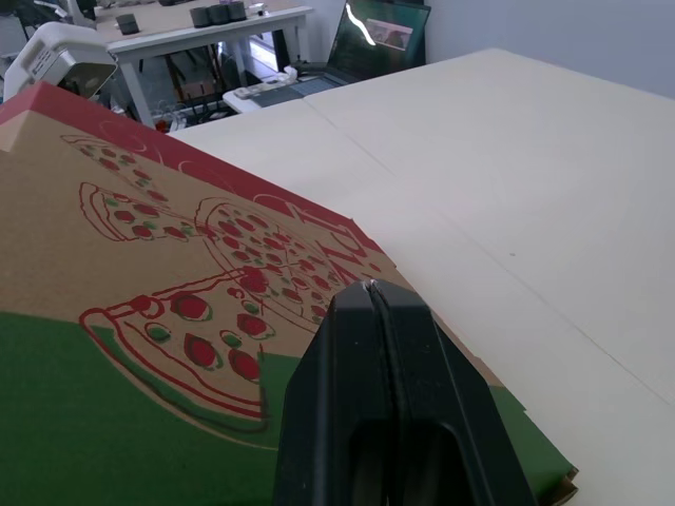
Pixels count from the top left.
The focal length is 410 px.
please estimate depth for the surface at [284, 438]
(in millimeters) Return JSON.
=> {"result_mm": 60}
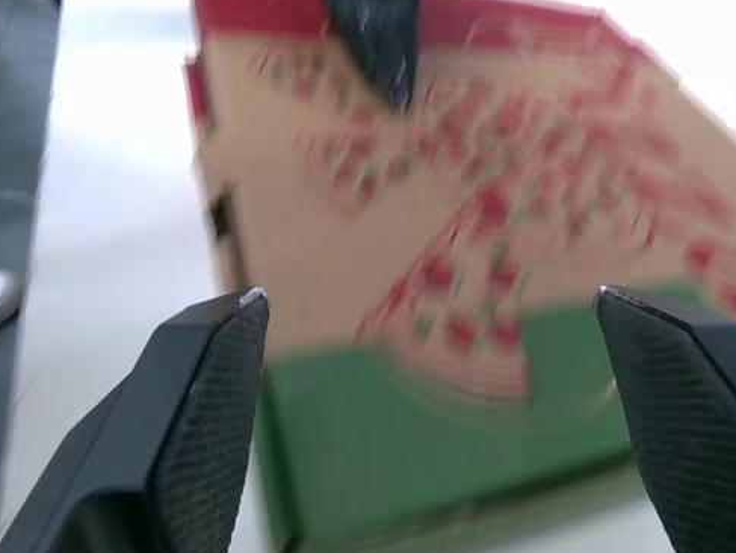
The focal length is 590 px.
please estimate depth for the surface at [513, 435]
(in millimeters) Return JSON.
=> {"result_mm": 143}
